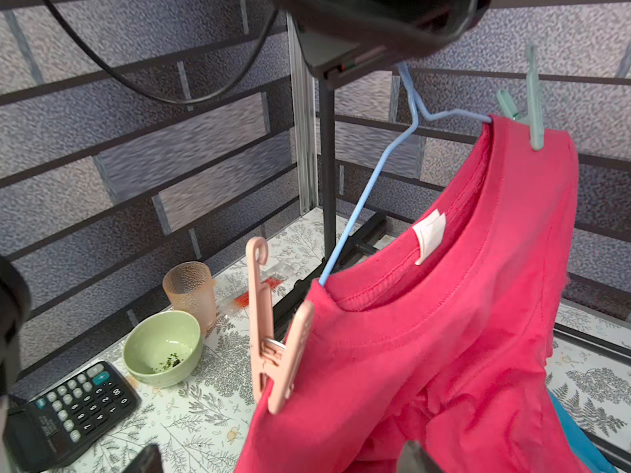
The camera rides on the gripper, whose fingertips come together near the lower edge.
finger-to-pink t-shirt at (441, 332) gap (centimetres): 18
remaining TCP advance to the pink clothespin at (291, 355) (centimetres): 7
